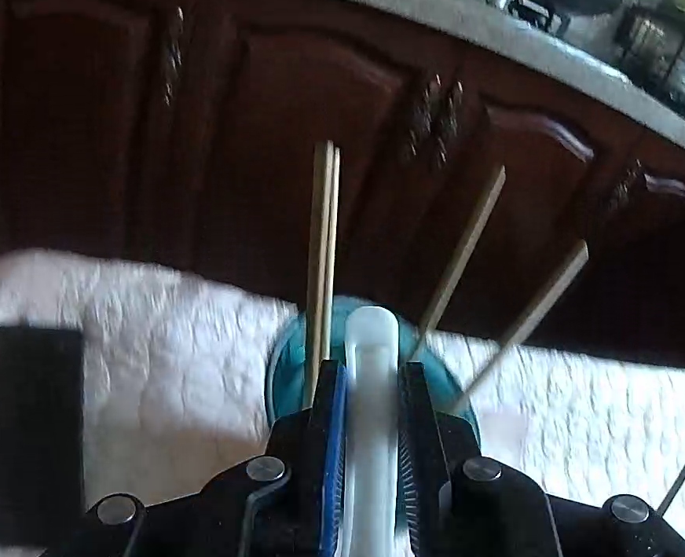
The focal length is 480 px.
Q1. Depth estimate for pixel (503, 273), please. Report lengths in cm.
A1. ~95.5 centimetres

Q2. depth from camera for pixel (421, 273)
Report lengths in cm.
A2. ~94.0 centimetres

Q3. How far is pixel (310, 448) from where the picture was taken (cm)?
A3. ~8.7 centimetres

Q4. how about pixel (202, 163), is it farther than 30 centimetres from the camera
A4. yes

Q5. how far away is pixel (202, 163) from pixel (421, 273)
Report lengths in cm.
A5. ~46.2 centimetres

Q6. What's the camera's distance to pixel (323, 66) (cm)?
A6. ~66.1 centimetres

